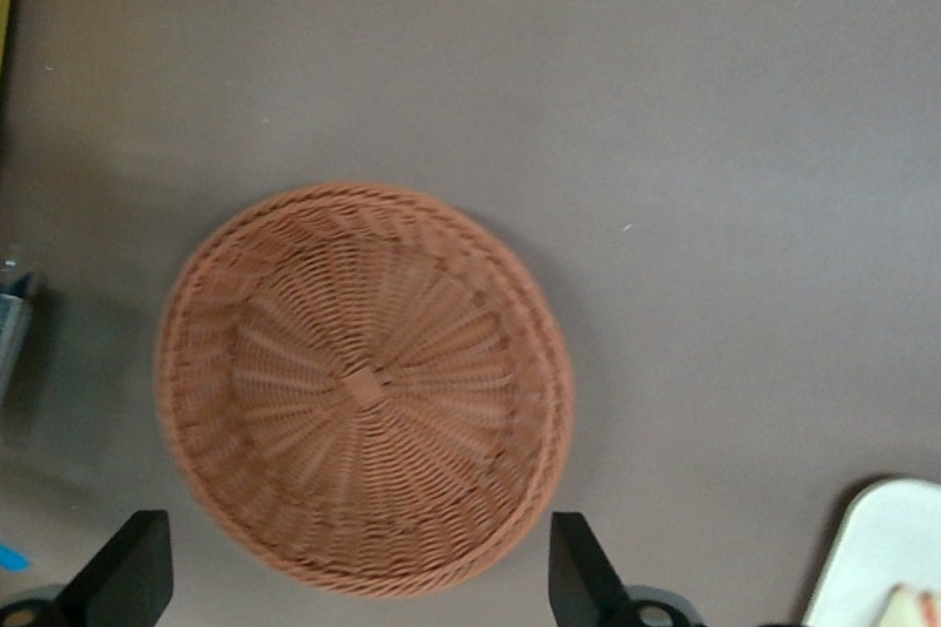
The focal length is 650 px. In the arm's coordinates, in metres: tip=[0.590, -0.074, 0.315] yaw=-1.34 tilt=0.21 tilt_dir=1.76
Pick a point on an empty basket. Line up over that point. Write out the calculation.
Empty basket: pixel (363, 386)
Going straight down, the gripper lands at: (480, 323)
Gap right in the picture ≈ -0.085 m
Gap up in the picture ≈ -0.049 m
Picture right, in the arm's axes = (cos(yaw), sin(yaw)) = (cos(-1.34), sin(-1.34)) = (0.229, -0.973)
Picture up, in the arm's axes = (-sin(yaw), cos(yaw)) = (0.973, 0.229)
Move = gap right × picture right + gap up × picture up = -0.085 × (0.229, -0.973) + (-0.049) × (0.973, 0.229) = (-0.067, 0.071) m
Goal = tip + move = (0.590, -0.074) + (-0.067, 0.071) = (0.523, -0.003) m
Length of the move = √((-0.067)² + 0.071²) = 0.098 m
Lined up already (within 0.02 m)? 0.098 ≥ 0.02, so no
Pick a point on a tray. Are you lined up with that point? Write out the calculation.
Tray: pixel (883, 531)
Going straight down, the gripper lands at: (480, 323)
Gap right in the picture ≈ 0.271 m
Gap up in the picture ≈ -0.137 m
Picture right, in the arm's axes = (cos(yaw), sin(yaw)) = (cos(-1.34), sin(-1.34)) = (0.229, -0.973)
Picture up, in the arm's axes = (-sin(yaw), cos(yaw)) = (0.973, 0.229)
Move = gap right × picture right + gap up × picture up = 0.271 × (0.229, -0.973) + (-0.137) × (0.973, 0.229) = (-0.071, -0.295) m
Goal = tip + move = (0.590, -0.074) + (-0.071, -0.295) = (0.519, -0.369) m
Length of the move = √((-0.071)² + (-0.295)²) = 0.303 m
Lined up (within 0.02 m)? 0.303 ≥ 0.02, so no
